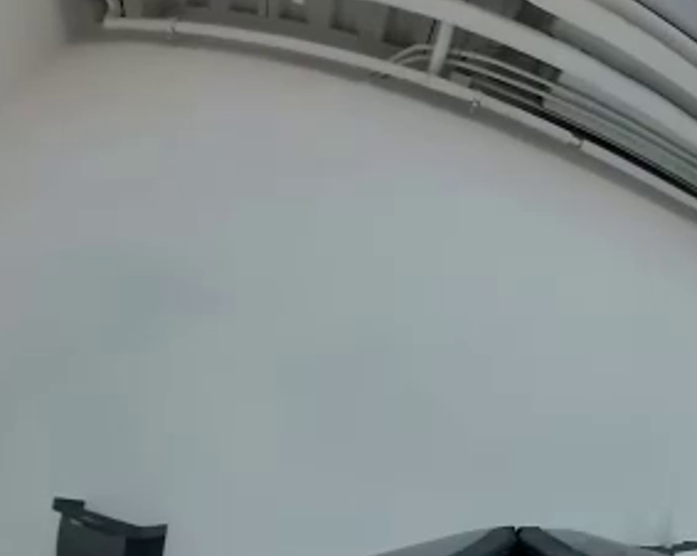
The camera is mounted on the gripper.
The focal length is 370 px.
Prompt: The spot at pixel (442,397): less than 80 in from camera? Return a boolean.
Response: true

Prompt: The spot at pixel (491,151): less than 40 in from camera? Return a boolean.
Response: false

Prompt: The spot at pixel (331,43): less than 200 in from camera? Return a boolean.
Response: true

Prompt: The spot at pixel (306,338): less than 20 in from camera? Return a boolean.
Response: false

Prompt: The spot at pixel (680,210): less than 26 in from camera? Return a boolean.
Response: false

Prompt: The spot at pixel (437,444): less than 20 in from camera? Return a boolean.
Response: false

